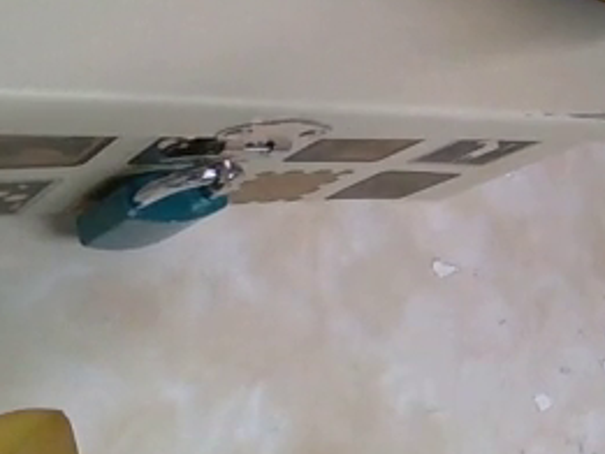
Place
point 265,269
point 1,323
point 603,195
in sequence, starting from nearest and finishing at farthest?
point 1,323 < point 265,269 < point 603,195

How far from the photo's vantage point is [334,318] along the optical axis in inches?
9.96

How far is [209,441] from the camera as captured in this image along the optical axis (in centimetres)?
22.4

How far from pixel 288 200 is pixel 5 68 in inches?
5.12

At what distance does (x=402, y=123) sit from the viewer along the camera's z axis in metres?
0.177

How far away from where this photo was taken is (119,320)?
0.717ft

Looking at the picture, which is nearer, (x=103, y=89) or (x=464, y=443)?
(x=103, y=89)

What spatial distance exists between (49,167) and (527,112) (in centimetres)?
9.6

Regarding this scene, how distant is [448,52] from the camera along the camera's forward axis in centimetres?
18.0

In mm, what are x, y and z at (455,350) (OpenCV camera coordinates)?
(46, 37, 275)

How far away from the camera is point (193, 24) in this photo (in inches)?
5.75

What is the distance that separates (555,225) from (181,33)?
20.6 centimetres

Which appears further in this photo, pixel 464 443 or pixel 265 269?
pixel 464 443

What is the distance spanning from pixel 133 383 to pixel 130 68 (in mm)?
100

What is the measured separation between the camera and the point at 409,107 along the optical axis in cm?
17.0

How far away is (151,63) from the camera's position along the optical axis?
0.140 metres

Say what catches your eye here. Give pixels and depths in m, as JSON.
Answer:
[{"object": "tiny blue padlock", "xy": [149, 209], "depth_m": 0.191}]

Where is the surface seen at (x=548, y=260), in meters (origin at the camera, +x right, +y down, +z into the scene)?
(0.084, 0.011, 0.309)
